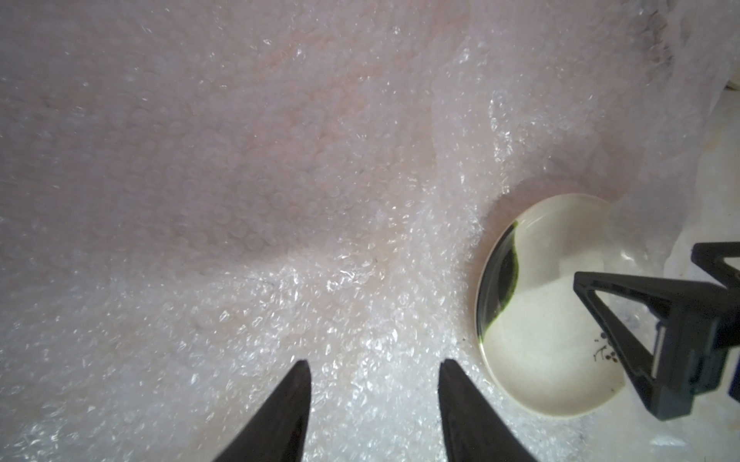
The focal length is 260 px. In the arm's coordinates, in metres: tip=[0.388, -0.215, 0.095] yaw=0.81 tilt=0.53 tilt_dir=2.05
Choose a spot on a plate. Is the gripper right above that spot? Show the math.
Plate: pixel (552, 347)
Where the gripper would land: (350, 313)
Gap right in the image: about 0.157 m
Gap up in the image: about -0.033 m
Image right, in the arm's axes = (cos(yaw), sin(yaw)) = (cos(0.81), sin(0.81)) = (0.689, 0.724)
Image up, in the arm's axes = (-sin(yaw), cos(yaw)) = (-0.724, 0.689)
Move = gap right * image right + gap up * image up = 0.157 * (0.689, 0.724) + (-0.033) * (-0.724, 0.689) = (0.132, 0.091) m
Target = tip + move = (0.388, -0.215) + (0.132, 0.091) = (0.520, -0.124) m
Length of the move = sqrt(0.132^2 + 0.091^2) = 0.160 m
Lined up (within 0.02 m)? 0.160 >= 0.02, so no
